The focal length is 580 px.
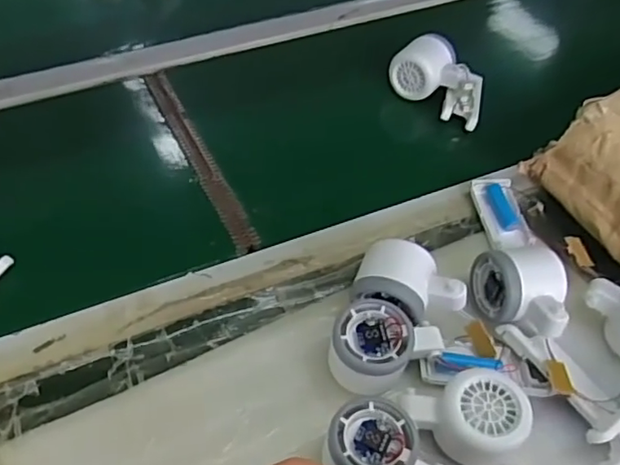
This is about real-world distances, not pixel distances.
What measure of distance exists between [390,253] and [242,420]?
0.17 m

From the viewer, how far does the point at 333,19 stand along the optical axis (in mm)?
784

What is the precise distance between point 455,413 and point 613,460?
0.409 ft

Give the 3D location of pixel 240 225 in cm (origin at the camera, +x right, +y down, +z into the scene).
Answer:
(-6.7, -0.7, 54.8)

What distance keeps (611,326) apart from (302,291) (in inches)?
9.84

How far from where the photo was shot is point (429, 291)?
44.8 cm

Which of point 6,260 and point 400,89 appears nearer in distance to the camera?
point 6,260

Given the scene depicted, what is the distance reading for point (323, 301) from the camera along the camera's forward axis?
0.49 m

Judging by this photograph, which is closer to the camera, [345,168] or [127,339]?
[127,339]

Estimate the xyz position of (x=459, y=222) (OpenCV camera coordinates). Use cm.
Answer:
(13.8, -0.8, 56.0)

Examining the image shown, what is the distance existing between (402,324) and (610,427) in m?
0.15

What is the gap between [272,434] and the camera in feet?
1.38

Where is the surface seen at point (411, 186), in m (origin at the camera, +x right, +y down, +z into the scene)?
(0.121, -0.055, 0.720)

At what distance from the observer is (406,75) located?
67.5 cm

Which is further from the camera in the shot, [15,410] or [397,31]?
[397,31]

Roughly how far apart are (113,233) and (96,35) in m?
0.31

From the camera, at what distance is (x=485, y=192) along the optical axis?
579mm

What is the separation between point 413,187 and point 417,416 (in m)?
0.36

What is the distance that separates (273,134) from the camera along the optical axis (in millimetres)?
823

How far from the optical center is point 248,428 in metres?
0.42

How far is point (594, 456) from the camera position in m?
0.42

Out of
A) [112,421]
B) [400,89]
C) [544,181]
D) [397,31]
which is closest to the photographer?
[112,421]

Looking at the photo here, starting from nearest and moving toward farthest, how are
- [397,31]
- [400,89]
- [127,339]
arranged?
[127,339] < [400,89] < [397,31]
